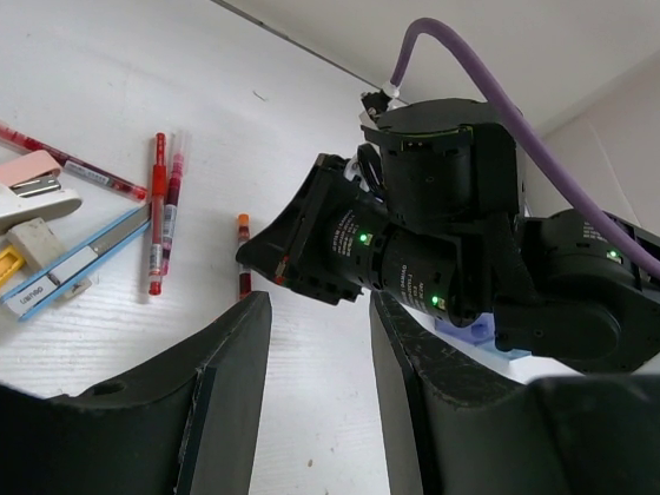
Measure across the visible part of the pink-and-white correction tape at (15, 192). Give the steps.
Physical span ≈ 3.7 cm
Edge pixels: (4, 164), (25, 220)
Apparent span = √((25 − 4)² + (220 − 164)²) = 60 px
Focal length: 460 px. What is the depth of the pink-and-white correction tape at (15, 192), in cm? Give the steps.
Distance from the camera = focal length × physical span / apparent span = 460 × 3.7 / 60 = 28.4 cm
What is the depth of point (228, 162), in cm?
43.1
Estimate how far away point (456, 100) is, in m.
0.229
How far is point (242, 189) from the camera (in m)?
0.428
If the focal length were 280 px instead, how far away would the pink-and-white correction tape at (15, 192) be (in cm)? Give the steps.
Distance from the camera = focal length × physical span / apparent span = 280 × 3.7 / 60 = 17.3 cm
